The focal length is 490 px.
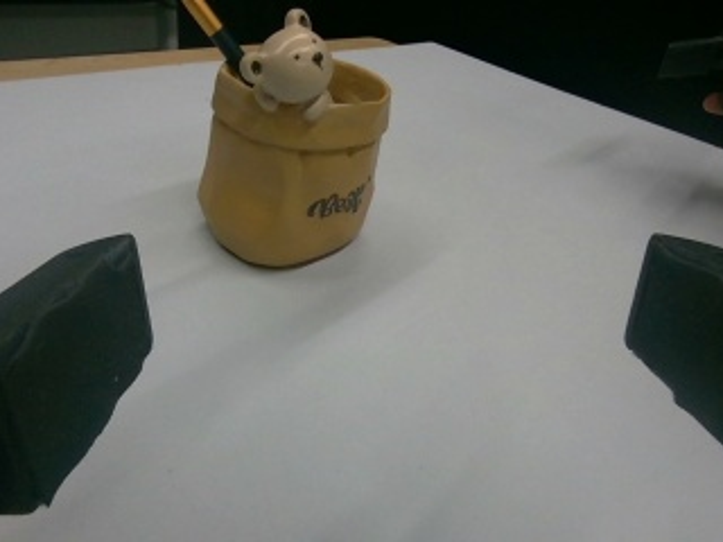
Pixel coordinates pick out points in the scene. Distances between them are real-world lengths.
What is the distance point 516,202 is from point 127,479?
284mm

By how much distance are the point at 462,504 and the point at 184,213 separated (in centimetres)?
19.0

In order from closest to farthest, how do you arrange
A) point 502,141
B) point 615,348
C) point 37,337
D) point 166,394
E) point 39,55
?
point 37,337, point 166,394, point 615,348, point 502,141, point 39,55

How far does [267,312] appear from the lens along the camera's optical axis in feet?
0.68

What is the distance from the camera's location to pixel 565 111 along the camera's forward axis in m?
0.54

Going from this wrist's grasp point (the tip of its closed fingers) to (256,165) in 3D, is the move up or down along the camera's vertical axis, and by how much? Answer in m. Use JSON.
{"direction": "up", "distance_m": 0.045}

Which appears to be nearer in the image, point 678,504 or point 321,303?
point 678,504

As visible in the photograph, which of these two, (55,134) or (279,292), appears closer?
(279,292)

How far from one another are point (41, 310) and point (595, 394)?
0.21m

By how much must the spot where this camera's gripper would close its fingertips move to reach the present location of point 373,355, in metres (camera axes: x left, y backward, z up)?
(0.003, -0.089, -0.033)

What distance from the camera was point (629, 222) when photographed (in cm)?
34.4

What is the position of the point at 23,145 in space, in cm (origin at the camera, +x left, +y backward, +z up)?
(19.4, -27.6, 7.2)

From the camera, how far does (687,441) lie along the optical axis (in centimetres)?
19.6

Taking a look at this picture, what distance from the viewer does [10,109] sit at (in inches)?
12.09

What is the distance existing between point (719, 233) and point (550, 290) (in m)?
0.19

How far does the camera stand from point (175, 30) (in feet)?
5.52

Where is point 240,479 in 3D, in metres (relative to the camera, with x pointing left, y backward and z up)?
(0.037, -0.149, -0.064)

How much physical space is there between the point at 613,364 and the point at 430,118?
0.29 m

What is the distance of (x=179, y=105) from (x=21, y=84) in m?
0.11

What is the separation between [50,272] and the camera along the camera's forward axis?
0.233 ft

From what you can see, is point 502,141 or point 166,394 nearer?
point 166,394

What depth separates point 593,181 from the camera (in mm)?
391

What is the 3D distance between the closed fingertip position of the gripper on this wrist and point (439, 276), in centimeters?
14.4

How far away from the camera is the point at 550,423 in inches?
7.48

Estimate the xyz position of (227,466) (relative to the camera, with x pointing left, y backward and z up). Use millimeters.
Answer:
(42, -152, -61)

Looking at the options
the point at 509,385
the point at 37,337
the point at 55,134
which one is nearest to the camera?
the point at 37,337

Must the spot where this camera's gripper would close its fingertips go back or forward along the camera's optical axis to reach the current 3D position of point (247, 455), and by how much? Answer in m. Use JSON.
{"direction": "forward", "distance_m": 0.044}
